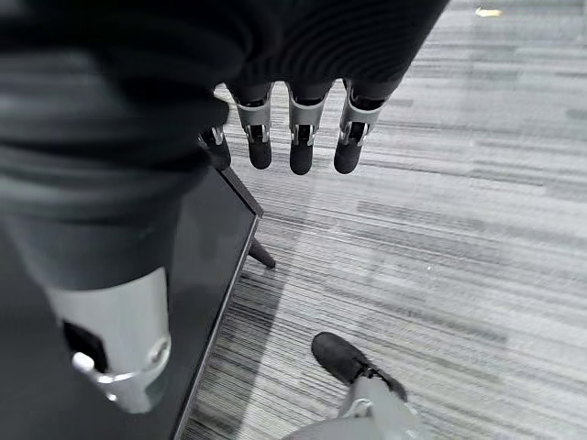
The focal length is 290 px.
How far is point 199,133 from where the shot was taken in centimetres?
6.3

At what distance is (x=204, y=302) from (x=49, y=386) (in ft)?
0.592

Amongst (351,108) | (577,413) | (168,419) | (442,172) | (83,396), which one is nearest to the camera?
(351,108)

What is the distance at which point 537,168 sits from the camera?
0.607 m

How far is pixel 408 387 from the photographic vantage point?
20.86 inches

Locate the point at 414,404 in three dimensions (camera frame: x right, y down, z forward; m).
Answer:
(0.238, 0.303, 0.517)

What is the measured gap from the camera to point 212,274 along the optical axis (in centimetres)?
37.6

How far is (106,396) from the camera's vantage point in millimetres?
253

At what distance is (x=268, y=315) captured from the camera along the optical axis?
653 mm

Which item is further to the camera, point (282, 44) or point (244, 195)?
point (244, 195)

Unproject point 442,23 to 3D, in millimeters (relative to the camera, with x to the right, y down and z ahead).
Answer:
(455, -587, 813)

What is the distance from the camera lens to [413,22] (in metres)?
0.063

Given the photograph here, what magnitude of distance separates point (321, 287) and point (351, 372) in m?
0.177

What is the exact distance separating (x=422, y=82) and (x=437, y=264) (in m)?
0.492

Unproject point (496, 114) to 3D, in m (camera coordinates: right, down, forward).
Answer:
(0.501, -0.276, 0.674)

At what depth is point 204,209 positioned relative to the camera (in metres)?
0.337

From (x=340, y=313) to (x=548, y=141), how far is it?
57.6cm

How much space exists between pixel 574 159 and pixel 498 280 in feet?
1.011

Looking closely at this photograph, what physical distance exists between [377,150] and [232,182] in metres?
0.483

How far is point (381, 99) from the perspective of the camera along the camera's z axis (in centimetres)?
11.0

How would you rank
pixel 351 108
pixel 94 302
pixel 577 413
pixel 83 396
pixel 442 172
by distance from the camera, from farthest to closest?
1. pixel 442 172
2. pixel 577 413
3. pixel 83 396
4. pixel 351 108
5. pixel 94 302

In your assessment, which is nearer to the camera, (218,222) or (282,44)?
(282,44)

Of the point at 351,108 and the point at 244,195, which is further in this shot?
the point at 244,195
